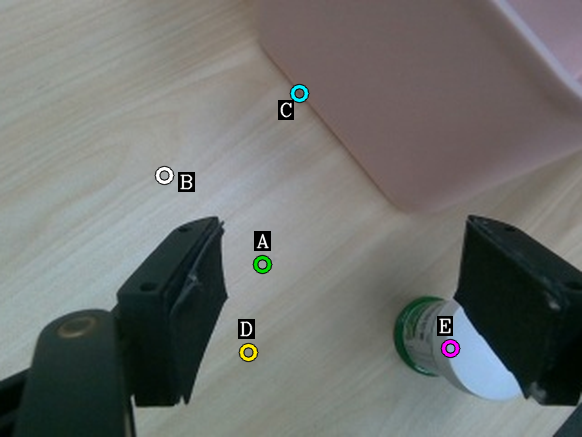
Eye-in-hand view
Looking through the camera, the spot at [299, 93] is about twenty-two centimetres away.
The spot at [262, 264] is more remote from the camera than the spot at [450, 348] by five centimetres.
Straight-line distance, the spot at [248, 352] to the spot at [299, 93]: fourteen centimetres.
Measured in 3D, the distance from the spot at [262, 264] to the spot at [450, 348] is nine centimetres.
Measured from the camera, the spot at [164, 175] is twenty centimetres away.
